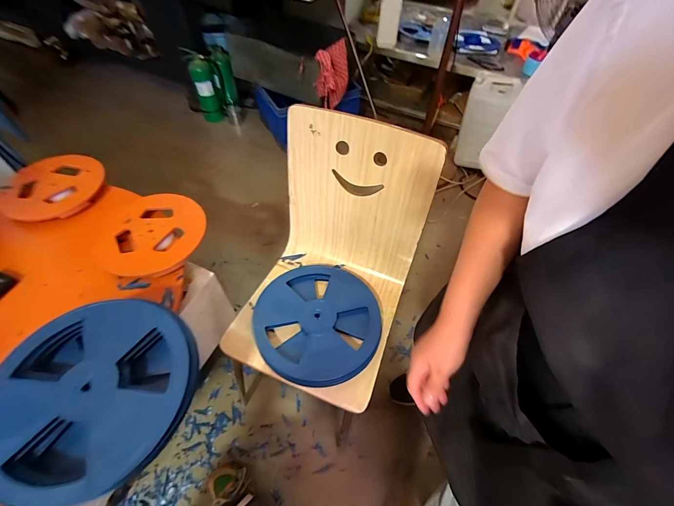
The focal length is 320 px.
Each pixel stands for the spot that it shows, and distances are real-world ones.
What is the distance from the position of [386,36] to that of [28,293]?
174.7cm

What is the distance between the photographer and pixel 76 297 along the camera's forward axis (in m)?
0.752

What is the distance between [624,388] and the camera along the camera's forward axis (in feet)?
0.729

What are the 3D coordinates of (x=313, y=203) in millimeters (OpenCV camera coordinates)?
(-66, -136, 877)

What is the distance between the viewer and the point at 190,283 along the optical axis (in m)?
0.870

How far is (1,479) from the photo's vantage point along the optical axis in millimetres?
449

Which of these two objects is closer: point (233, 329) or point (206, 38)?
point (233, 329)

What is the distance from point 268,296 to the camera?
84.0 centimetres

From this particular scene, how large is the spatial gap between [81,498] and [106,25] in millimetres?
2532

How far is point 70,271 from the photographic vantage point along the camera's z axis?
79.0cm

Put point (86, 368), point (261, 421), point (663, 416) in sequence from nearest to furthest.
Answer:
point (663, 416) < point (86, 368) < point (261, 421)

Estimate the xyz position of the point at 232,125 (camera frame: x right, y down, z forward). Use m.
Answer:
(-0.608, -0.745, 1.847)

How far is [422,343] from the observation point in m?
0.450

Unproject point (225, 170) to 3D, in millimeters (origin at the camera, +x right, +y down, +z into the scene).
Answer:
(-621, -458, 1762)

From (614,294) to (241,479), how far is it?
3.309ft

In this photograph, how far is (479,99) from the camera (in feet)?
4.781

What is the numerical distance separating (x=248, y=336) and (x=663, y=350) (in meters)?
0.772

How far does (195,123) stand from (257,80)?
0.432m

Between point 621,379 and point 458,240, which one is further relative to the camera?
point 458,240

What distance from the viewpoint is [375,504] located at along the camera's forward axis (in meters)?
0.947

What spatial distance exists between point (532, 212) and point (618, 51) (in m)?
0.126

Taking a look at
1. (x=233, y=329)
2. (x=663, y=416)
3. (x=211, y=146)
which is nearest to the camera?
(x=663, y=416)

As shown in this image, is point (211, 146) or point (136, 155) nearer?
point (136, 155)
